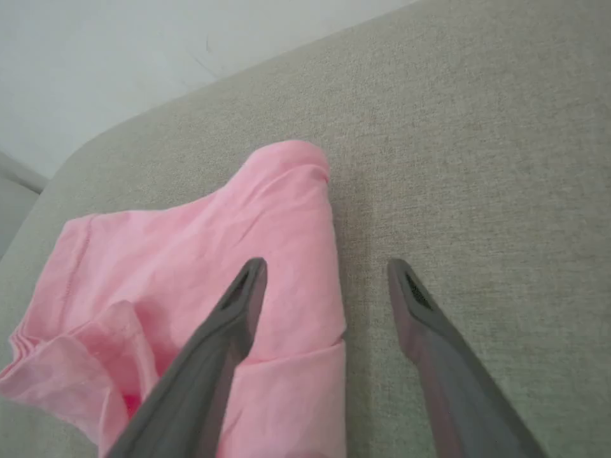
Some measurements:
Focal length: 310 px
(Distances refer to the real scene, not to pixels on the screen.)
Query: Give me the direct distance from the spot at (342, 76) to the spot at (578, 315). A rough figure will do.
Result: Approximately 23 cm
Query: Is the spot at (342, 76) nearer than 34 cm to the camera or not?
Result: Yes
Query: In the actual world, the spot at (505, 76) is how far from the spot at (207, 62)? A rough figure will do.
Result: Approximately 49 cm
